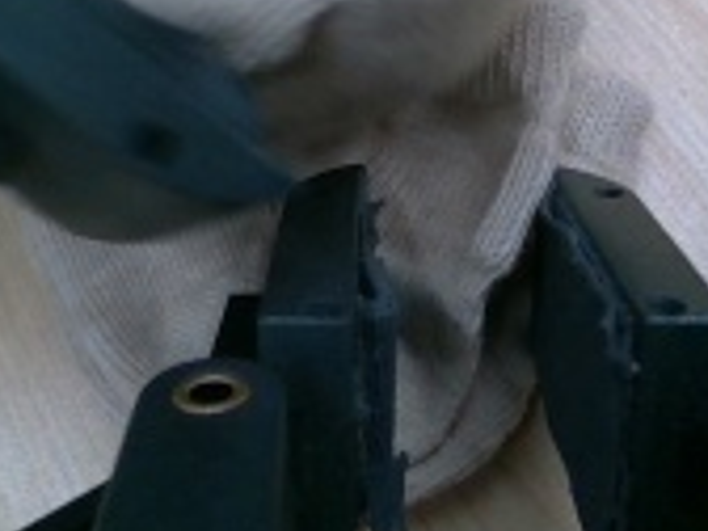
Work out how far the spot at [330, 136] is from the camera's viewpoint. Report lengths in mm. 97 mm.
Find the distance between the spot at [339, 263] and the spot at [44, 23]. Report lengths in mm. 30 mm.
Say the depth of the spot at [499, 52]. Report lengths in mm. 98 mm.
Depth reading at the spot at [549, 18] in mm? 100 mm.
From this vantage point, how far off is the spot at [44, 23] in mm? 70 mm.
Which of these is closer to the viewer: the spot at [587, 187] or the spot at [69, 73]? The spot at [69, 73].
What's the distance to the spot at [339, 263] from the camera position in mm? 77 mm.
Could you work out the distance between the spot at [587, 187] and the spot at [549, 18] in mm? 22 mm.
